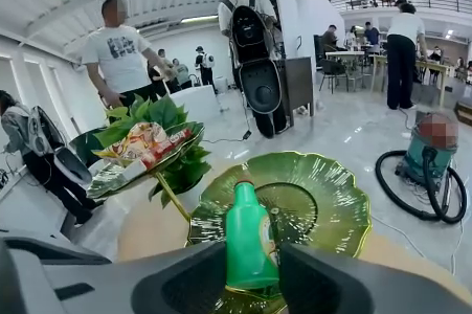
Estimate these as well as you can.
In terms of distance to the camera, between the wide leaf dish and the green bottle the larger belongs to the wide leaf dish.
